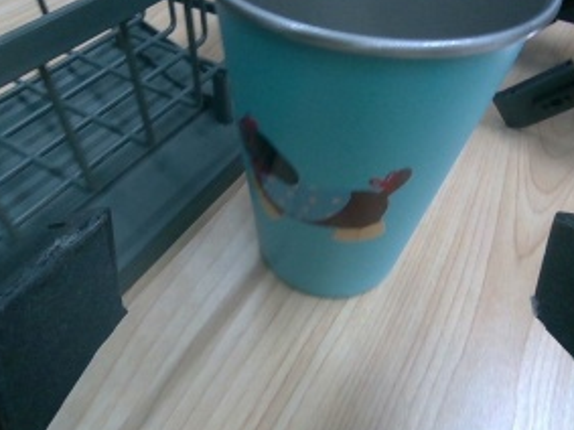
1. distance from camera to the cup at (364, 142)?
10.2 centimetres from the camera.
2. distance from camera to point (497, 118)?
24.8 centimetres from the camera.
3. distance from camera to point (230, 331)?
16.2 centimetres from the camera.
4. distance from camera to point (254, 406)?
14.6 centimetres from the camera.
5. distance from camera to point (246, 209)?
20.0 centimetres from the camera.
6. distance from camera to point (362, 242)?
13.8 centimetres from the camera.
